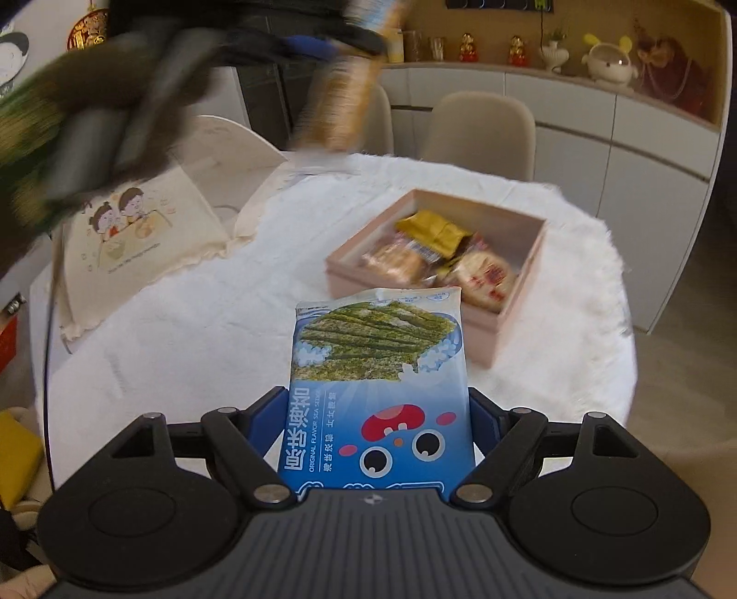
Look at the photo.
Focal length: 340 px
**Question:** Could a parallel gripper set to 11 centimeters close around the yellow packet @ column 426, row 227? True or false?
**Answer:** True

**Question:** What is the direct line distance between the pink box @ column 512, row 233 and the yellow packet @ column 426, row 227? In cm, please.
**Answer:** Roughly 11.7 centimeters

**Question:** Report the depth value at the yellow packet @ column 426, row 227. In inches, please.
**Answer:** Roughly 16.4 inches

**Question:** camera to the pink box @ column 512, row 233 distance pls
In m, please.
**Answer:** Roughly 0.416 meters

